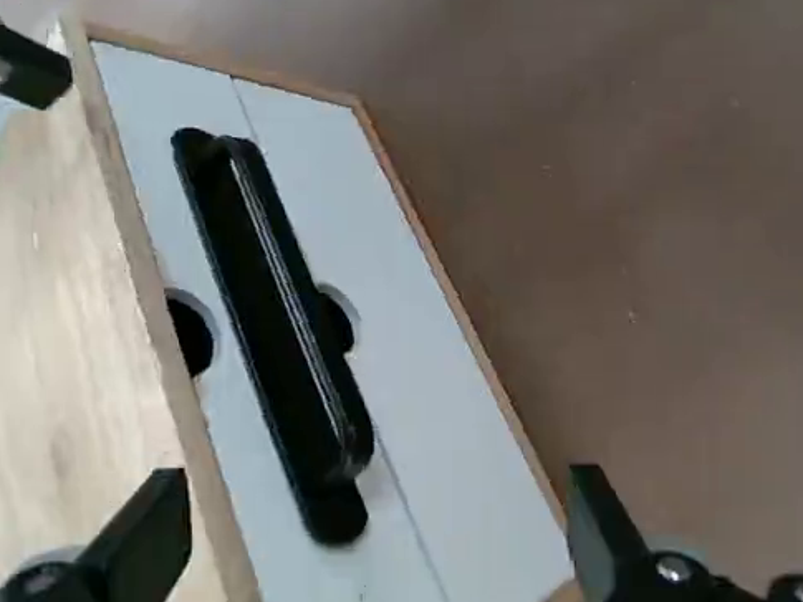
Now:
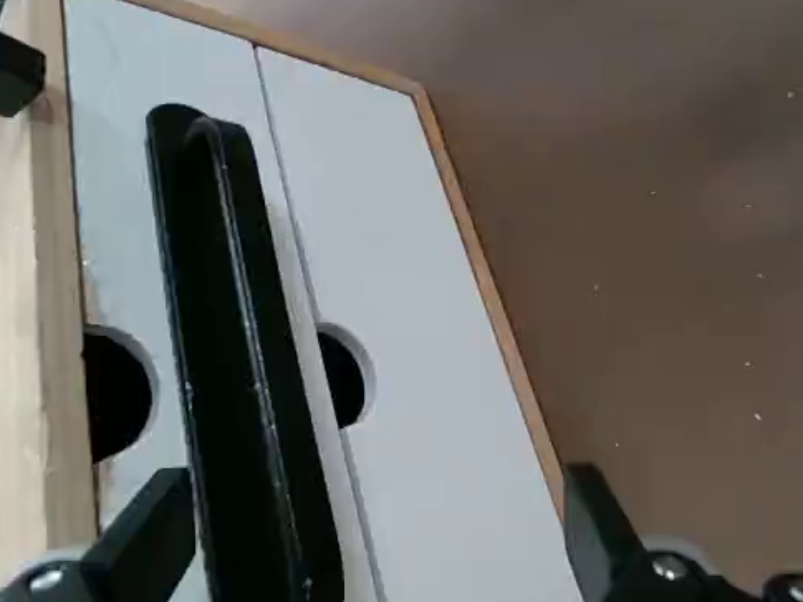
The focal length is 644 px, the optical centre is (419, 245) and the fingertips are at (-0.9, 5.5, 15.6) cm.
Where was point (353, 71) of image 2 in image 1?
[306, 92]
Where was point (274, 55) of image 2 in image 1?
[248, 84]
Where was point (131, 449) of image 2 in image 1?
[209, 369]
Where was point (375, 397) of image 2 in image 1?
[361, 334]
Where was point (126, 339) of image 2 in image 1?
[191, 300]
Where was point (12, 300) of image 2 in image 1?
[97, 278]
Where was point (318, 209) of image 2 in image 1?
[301, 203]
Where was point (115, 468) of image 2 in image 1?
[204, 381]
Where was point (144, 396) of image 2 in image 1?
[208, 338]
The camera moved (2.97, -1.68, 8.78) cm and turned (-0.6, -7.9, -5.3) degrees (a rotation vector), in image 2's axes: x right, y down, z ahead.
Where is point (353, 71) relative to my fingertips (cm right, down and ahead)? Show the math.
Same point in image 1: (306, 92)
Lens distortion: small
Without the rotation = (306, 92) rotated by (0.6, 7.9, 5.3) degrees = (410, 81)
Parallax in x = 410 - 353 = 57 px
Pixels from centre = 410 - 419 = -9 px
Depth = (focal length · move right - pixels from centre · move ahead) / parallax = (644 · 2.97 - (-9) · 8.78) / 57 = (1912.68 - (-79.02)) / 57 = 1991.7 / 57 = 34.9 cm
Right of the camera = (x - centre x) · depth / focal length = (353 - 419) · 34.9 / 644 = -3.6 cm
Down from the camera = (y - centre y) · depth / focal length = (71 - 245) · 34.9 / 644 = -9.4 cm
From the fingertips = (right, down, depth) - fingertips = (-3.6, -9.4, 34.9) - (-0.9, 5.5, 15.6) = (-2.7, -14.9, 19.3) cm
Between the fingers? no
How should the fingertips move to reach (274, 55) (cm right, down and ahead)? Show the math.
Same point in image 1: (248, 84)
Lens distortion: small
Without the rotation = (248, 84) rotated by (0.6, 7.9, 5.3) degrees = (355, 70)
Parallax in x = 355 - 274 = 81 px
Pixels from centre = 355 - 419 = -64 px
Depth = (focal length · move right - pixels from centre · move ahead) / parallax = (644 · 2.97 - (-64) · 8.78) / 81 = (1912.68 - (-561.92)) / 81 = 2474.6 / 81 = 30.6 cm
Right of the camera = (x - centre x) · depth / focal length = (274 - 419) · 30.6 / 644 = -6.9 cm
Down from the camera = (y - centre y) · depth / focal length = (55 - 245) · 30.6 / 644 = -9.0 cm
From the fingertips = (right, down, depth) - fingertips = (-6.9, -9.0, 30.6) - (-0.9, 5.5, 15.6) = (-6.0, -14.5, 15.0) cm
Between the fingers? no
